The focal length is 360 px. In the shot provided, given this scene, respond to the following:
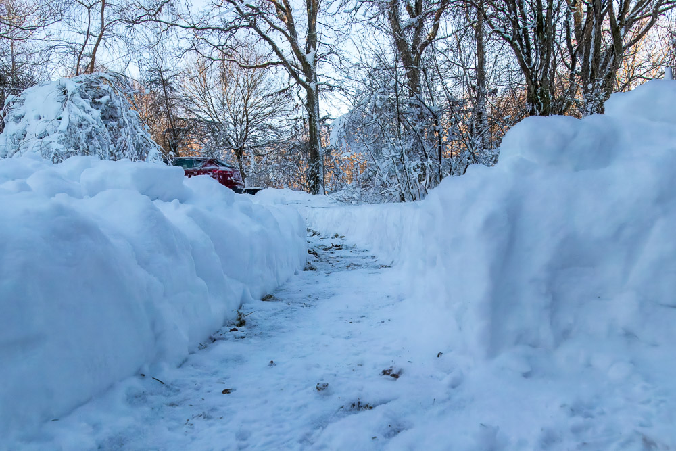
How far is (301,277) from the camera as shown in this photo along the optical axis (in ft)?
11.2

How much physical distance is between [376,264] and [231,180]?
24.8 feet

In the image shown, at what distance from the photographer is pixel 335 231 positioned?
24.0 ft

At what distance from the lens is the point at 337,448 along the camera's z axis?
1.05 meters

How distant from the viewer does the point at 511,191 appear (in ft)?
4.91

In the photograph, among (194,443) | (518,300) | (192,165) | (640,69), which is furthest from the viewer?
(192,165)

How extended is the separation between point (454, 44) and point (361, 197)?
10.7ft

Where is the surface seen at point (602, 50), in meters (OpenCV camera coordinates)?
(3.40, -2.25, 4.57)

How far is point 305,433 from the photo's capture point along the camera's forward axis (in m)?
1.13

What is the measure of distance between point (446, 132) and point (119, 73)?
14.7 feet

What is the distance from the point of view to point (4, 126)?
189 inches

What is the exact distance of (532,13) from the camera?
3.93 meters

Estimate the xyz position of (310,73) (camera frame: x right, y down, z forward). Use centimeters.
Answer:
(-99, -552, 1291)

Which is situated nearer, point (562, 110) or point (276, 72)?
point (562, 110)

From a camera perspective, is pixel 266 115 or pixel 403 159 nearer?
pixel 403 159

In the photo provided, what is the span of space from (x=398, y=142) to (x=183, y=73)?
14016mm

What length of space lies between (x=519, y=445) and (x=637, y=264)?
0.81 m

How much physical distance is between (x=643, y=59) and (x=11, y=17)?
46.9 feet

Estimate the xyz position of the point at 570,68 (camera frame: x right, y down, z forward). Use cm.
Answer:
(291, -197, 446)

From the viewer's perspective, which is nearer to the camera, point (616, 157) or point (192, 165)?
point (616, 157)

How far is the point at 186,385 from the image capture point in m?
1.41

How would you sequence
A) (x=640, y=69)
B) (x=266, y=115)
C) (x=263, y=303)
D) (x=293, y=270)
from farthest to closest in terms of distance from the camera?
(x=266, y=115) → (x=640, y=69) → (x=293, y=270) → (x=263, y=303)

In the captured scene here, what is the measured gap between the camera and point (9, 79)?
26.0ft
